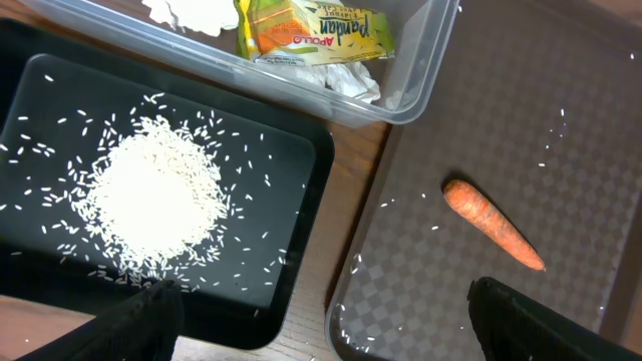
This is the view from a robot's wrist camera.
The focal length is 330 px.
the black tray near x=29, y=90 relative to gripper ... Left 24 cm, up 2 cm, forward 20 cm.
